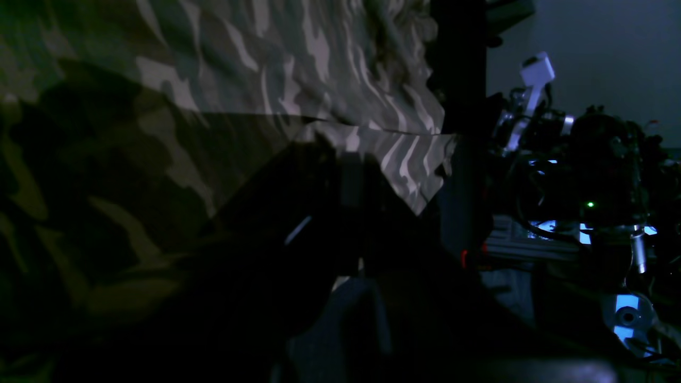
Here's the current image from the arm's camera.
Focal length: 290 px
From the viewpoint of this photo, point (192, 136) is 0.15 m away.
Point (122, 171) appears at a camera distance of 0.13 m.
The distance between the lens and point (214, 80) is 0.16 m.
